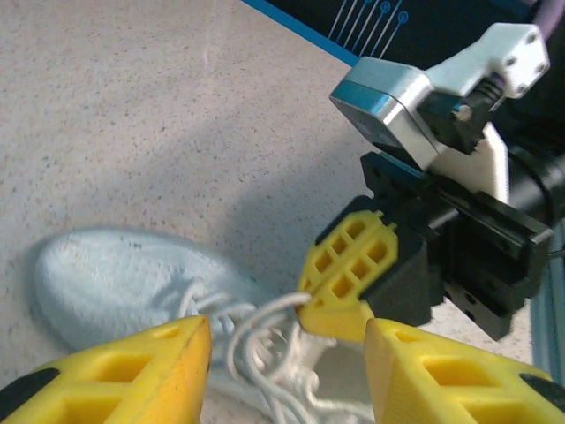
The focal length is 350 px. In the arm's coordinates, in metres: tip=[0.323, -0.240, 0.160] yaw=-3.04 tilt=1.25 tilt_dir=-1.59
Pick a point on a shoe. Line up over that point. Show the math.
Shoe: pixel (110, 283)
Where the gripper would land: below the image
Offset right in the image ≈ -0.072 m
Offset up in the image ≈ 0.072 m
Image right, in the arm's axes = (cos(yaw), sin(yaw)) = (cos(-3.04), sin(-3.04)) = (-0.995, -0.101)
Image up, in the arm's axes = (-sin(yaw), cos(yaw)) = (0.101, -0.995)
Move = offset right · image right + offset up · image up = -0.072 · (-0.995, -0.101) + 0.072 · (0.101, -0.995) = (0.079, -0.064) m
New position = tip + move = (0.323, -0.240) + (0.079, -0.064) = (0.402, -0.304) m
Length of the move = √(0.079² + (-0.064)²) = 0.102 m
Lined up before moving (within 0.02 m)? 0.102 ≥ 0.02, so no
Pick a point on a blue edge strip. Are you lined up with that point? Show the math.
Blue edge strip: pixel (548, 305)
Where the gripper would land: below the image
Offset right in the image ≈ 0.363 m
Offset up in the image ≈ 0.150 m
Image right, in the arm's axes = (cos(yaw), sin(yaw)) = (cos(-3.04), sin(-3.04)) = (-0.995, -0.101)
Image up, in the arm's axes = (-sin(yaw), cos(yaw)) = (0.101, -0.995)
Move = offset right · image right + offset up · image up = 0.363 · (-0.995, -0.101) + 0.150 · (0.101, -0.995) = (-0.346, -0.186) m
New position = tip + move = (0.323, -0.240) + (-0.346, -0.186) = (-0.023, -0.426) m
Length of the move = √((-0.346)² + (-0.186)²) = 0.393 m
Lined up (within 0.02 m)? 0.393 ≥ 0.02, so no
